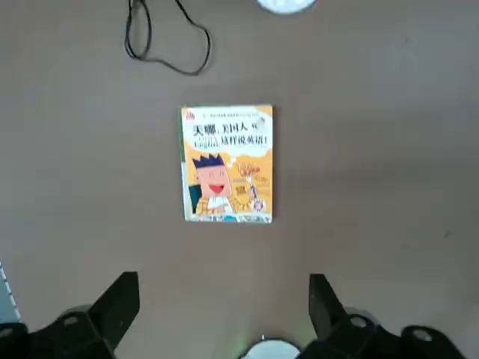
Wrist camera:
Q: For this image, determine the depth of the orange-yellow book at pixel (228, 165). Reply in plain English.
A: The estimated depth of the orange-yellow book at pixel (228, 165) from the camera is 58.8 cm.
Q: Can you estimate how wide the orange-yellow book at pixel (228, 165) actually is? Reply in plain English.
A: The orange-yellow book at pixel (228, 165) measures 18.7 cm across.
